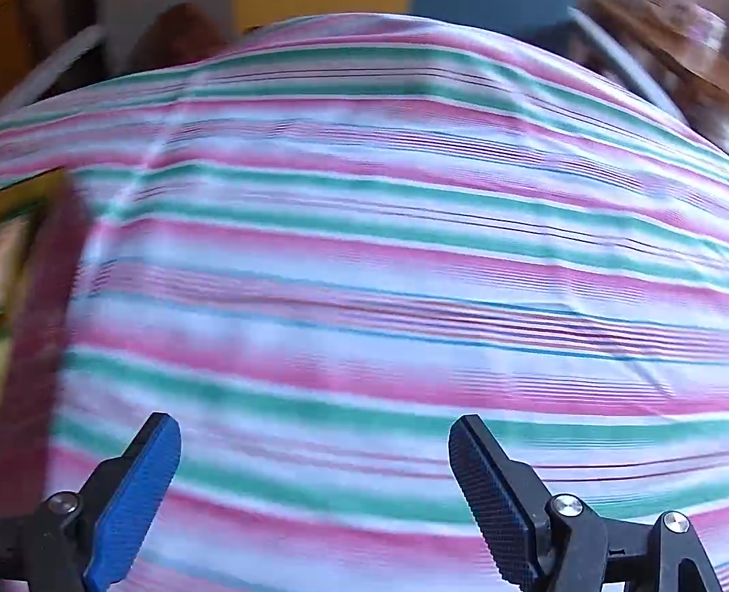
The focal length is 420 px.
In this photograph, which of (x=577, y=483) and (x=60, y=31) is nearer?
(x=577, y=483)

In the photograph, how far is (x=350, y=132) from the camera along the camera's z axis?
0.353m

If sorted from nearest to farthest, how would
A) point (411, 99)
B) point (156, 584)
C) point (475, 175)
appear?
point (156, 584) < point (475, 175) < point (411, 99)

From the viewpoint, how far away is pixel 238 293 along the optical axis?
0.824 ft

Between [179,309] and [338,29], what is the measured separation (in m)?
0.373

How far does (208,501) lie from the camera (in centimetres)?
17.7

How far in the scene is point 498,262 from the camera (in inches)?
10.92

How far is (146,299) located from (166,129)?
8.46 inches

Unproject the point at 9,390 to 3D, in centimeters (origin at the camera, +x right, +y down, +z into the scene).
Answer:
(-17.5, 4.7, 14.9)

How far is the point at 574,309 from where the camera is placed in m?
0.257

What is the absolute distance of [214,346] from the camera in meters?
0.229

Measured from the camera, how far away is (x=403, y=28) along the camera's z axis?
0.391m

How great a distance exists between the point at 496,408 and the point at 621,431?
0.087 metres

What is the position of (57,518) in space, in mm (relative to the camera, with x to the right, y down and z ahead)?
(-59, 44, 57)

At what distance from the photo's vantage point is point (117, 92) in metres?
0.409

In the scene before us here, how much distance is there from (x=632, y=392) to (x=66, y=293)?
372 millimetres

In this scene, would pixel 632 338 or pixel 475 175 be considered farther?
pixel 475 175

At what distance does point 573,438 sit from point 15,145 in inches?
25.78

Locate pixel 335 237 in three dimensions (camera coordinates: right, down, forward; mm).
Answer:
(-19, -40, 282)

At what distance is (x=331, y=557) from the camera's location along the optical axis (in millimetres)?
168

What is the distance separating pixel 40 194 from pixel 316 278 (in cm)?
24.4

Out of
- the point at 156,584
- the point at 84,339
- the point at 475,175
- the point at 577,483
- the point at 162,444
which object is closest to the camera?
the point at 162,444

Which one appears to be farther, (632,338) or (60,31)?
(60,31)
